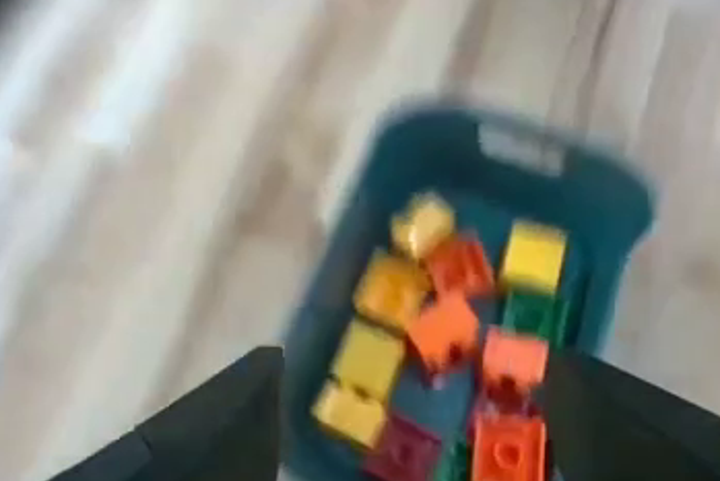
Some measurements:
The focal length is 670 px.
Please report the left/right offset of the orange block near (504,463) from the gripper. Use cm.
The lateral move that lines the hand up with the orange block near (504,463) is 5.9 cm to the right.

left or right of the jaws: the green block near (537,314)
For alignment with the green block near (537,314), the direction of travel is right.

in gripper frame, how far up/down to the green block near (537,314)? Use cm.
For the arm to point straight at the green block near (537,314), its up/down shift in the gripper's frame is 9.7 cm down.

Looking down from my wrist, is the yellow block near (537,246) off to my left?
No

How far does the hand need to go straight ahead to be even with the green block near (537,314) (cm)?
In the pointing direction, the distance still to close between the jaws and the green block near (537,314) is 23.2 cm.

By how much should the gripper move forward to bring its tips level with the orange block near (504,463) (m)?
Ignoring sideways offset, the orange block near (504,463) is ahead of the fingertips along the tool axis by 0.168 m.

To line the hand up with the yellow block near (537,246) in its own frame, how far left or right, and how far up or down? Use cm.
The alignment correction needed for the yellow block near (537,246) in the end effector's frame is 8.7 cm to the right and 6.4 cm down.

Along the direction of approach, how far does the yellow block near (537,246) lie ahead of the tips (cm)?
The approach-axis offset between the TCP and the yellow block near (537,246) is 24.9 cm.

